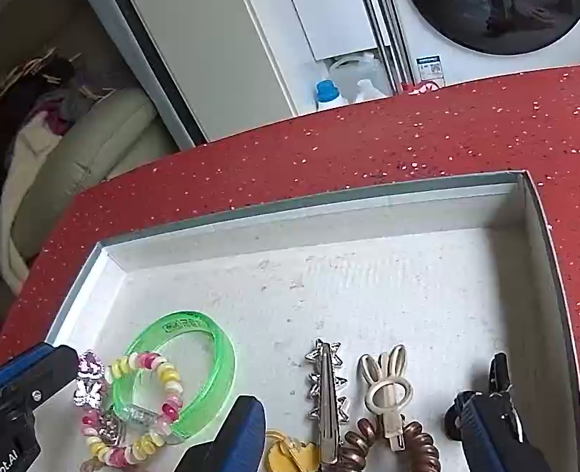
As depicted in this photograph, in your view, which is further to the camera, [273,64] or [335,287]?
[273,64]

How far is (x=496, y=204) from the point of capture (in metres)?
0.21

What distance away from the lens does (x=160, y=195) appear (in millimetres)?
407

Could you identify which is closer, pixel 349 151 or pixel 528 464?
pixel 528 464

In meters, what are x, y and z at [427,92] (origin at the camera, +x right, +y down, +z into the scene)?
(0.115, -0.128, 0.357)

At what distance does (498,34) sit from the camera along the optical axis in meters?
1.00

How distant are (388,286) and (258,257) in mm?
91

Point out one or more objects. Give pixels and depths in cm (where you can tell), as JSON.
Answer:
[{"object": "bunny clip", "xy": [388, 387], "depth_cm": 16.8}, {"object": "green bangle", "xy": [209, 372]}, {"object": "black clip", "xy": [498, 376], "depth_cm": 14.6}, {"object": "shallow grey tray", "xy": [302, 219], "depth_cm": 24.9}, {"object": "silver clip", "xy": [327, 401], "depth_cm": 17.5}, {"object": "pink-and-yellow coil bracelet", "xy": [159, 387]}]

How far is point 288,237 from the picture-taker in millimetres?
263

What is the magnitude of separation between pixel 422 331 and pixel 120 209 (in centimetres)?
34.1

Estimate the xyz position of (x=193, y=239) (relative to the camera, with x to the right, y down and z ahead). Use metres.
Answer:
(-0.063, 0.002, 0.283)

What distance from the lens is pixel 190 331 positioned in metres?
0.25

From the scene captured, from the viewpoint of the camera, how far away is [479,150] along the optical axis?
27.2 cm

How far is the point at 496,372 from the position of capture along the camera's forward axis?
0.15m

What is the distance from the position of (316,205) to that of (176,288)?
0.370ft

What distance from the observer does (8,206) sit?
0.92 meters

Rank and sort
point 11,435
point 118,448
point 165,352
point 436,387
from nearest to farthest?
1. point 11,435
2. point 436,387
3. point 118,448
4. point 165,352

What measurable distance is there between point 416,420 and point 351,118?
10.69 inches
